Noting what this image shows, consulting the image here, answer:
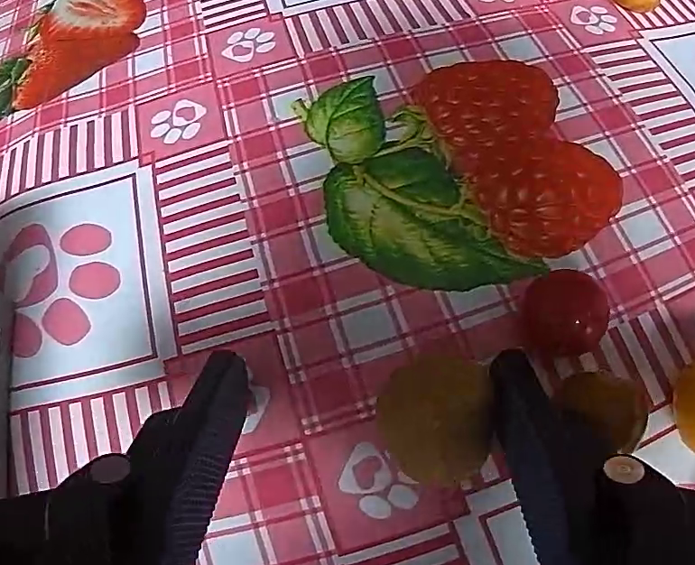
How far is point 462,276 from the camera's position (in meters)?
0.140

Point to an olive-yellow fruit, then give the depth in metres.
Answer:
(436, 432), 0.109 metres

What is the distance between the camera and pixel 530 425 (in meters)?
0.092

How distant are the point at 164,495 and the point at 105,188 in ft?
0.382

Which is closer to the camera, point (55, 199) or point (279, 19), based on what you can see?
point (55, 199)

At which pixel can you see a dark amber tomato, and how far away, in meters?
(610,407), 0.110 meters

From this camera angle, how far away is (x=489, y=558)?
0.111 m

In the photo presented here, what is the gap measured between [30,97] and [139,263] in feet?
0.330

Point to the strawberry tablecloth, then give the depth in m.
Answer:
[217, 35], 0.190 m

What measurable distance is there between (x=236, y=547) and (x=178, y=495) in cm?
4.6

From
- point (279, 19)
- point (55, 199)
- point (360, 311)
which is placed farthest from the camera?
point (279, 19)

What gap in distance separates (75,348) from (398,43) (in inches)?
5.64

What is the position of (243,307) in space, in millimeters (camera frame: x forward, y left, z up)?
(142, 27, -7)

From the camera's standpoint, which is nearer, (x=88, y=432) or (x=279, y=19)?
(x=88, y=432)

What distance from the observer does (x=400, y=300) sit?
139mm

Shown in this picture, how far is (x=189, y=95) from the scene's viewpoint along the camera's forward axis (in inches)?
6.97

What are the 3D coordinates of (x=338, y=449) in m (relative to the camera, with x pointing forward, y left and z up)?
(0.125, 0.002, -0.039)

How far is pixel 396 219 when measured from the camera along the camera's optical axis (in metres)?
0.149

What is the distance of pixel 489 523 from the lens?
114 mm

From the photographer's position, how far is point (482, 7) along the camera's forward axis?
18.7cm

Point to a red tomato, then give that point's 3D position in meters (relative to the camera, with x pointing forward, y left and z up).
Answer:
(567, 312), at (0.117, -0.049, -0.008)
